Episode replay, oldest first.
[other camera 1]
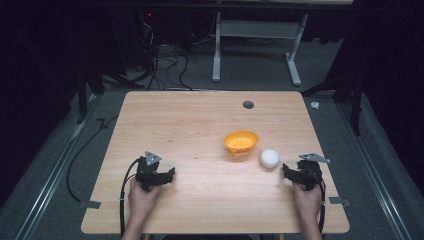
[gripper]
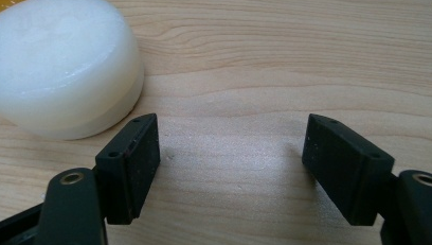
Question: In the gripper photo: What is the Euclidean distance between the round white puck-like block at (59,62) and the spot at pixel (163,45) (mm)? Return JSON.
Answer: {"answer_mm": 64}

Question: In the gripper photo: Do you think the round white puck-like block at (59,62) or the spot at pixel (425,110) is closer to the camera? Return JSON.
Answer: {"answer": "round white puck-like block at (59,62)"}

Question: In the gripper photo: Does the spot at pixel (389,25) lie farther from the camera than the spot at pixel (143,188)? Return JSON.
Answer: {"answer": true}

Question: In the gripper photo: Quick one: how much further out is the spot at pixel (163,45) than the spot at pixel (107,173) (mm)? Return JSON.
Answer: {"answer_mm": 76}

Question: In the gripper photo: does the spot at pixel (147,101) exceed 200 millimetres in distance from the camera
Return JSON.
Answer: {"answer": false}

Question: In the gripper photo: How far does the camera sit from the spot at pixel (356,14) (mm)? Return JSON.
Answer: {"answer_mm": 154}

